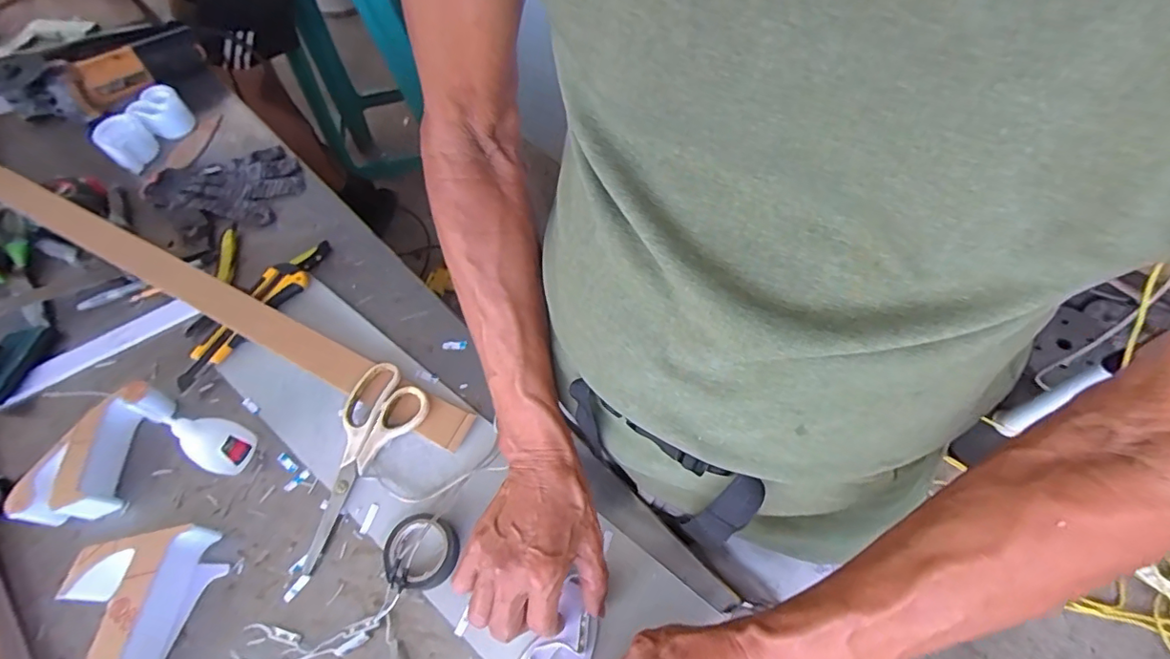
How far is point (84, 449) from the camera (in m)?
0.48
